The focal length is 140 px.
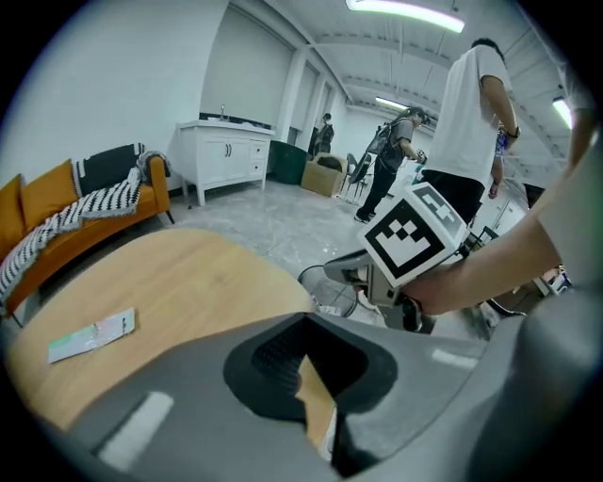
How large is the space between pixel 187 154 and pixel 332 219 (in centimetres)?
167.1

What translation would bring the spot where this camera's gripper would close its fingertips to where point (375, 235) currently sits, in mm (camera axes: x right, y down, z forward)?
(58, -62, 16)

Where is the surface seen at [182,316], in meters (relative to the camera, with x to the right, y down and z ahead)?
(-0.179, 0.106, 0.158)

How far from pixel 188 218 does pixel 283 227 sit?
855 mm

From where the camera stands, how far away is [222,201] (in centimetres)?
141.1

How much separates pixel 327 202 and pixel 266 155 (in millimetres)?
1097

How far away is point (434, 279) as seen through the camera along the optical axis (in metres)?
0.117

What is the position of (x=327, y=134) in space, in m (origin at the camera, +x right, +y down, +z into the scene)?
(0.549, -2.695, 2.948)

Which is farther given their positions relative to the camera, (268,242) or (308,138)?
(308,138)

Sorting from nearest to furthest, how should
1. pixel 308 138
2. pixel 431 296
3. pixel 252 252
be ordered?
pixel 431 296, pixel 252 252, pixel 308 138

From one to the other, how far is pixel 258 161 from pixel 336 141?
365.5 cm

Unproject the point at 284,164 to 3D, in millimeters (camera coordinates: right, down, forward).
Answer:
(-344, -1335, 2172)

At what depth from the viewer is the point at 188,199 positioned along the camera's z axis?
4.274ft

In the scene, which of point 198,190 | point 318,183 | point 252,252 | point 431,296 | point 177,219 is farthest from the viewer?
point 318,183

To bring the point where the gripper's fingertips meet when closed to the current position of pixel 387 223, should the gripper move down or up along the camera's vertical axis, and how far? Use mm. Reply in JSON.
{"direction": "up", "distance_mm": 72}

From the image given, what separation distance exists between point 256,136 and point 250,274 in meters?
1.799

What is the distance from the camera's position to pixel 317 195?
7.506 ft

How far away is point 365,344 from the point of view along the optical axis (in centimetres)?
6.1

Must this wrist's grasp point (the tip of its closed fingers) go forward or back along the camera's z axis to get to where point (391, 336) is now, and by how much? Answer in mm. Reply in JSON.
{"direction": "back", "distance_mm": 45}

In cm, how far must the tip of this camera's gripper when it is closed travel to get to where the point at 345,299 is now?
78.6

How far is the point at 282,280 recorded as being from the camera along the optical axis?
26.4cm

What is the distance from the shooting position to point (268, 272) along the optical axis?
27.1 centimetres

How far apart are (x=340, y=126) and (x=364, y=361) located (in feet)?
17.853

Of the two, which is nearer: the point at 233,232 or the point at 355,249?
the point at 233,232

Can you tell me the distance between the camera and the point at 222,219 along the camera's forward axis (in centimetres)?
114.7

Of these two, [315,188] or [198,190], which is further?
[315,188]

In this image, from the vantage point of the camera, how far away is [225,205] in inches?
53.27
